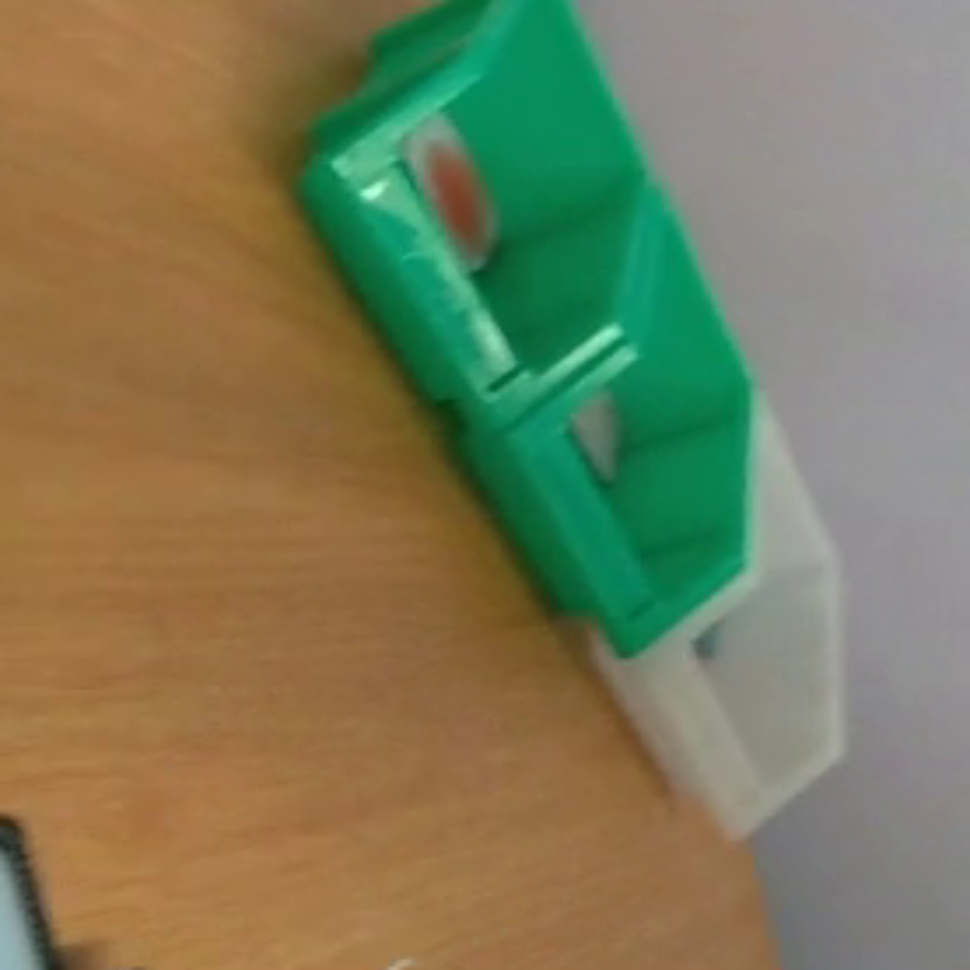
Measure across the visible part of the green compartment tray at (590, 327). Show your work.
Real span ≈ 26.6 cm
Edge pixels: (395, 30), (721, 586)
Apparent span = √((721 − 395)² + (586 − 30)²) = 645 px
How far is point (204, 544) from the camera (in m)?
0.389
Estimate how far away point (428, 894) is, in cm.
44.2
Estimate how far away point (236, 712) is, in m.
0.382
